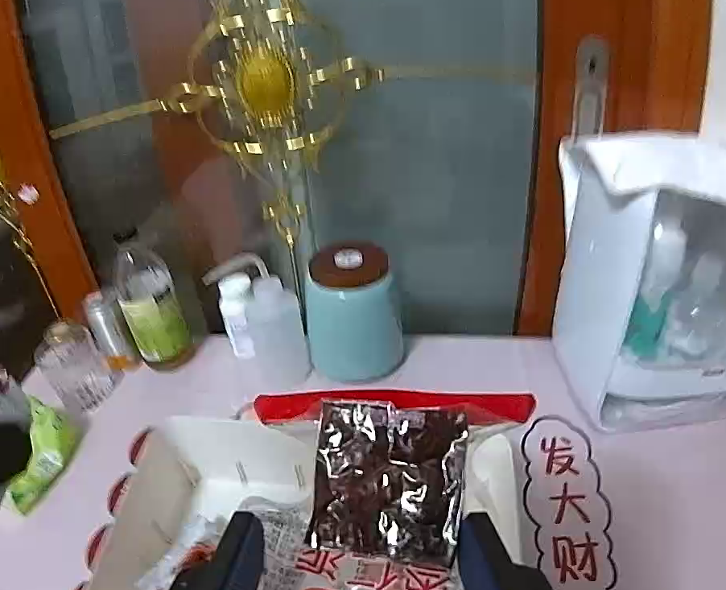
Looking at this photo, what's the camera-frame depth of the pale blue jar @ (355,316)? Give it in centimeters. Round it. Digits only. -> 51
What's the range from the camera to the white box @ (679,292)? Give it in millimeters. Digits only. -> 396
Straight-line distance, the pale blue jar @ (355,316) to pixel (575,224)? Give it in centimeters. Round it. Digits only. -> 25
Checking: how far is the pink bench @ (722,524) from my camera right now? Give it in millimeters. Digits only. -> 353
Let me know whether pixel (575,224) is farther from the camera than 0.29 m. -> Yep.
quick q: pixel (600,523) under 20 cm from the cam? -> Nope.
